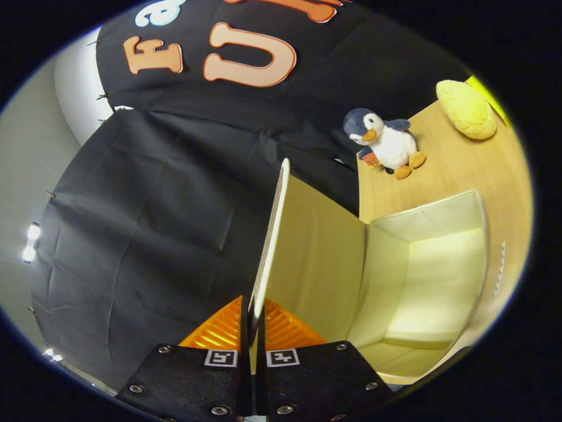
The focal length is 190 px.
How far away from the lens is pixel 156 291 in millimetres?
543

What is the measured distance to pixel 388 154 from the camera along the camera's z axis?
0.423 m

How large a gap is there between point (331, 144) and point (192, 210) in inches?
29.27

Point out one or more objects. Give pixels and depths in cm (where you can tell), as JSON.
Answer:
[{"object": "wooden table", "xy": [451, 177]}, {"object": "stuffed penguin", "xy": [384, 141], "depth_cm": 40.6}, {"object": "yellow cushion", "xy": [465, 109]}]

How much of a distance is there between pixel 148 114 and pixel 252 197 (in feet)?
2.712

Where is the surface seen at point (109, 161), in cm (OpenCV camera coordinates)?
(-80.5, -29.2, 62.8)

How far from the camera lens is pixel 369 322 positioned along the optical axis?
263 mm

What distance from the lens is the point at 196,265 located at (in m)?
0.648

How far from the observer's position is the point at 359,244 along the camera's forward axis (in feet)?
0.878

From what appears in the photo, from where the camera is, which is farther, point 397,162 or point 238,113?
point 238,113

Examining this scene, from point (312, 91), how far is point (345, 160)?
0.471m

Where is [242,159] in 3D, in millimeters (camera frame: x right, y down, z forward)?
(-176, -286, 881)

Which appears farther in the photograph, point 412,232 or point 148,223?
point 148,223

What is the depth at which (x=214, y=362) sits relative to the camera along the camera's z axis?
0.051 metres

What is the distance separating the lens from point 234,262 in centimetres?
71.4

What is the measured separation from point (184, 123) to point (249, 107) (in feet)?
1.172

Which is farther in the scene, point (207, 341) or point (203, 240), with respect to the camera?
point (203, 240)

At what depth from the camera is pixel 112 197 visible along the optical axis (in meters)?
0.593
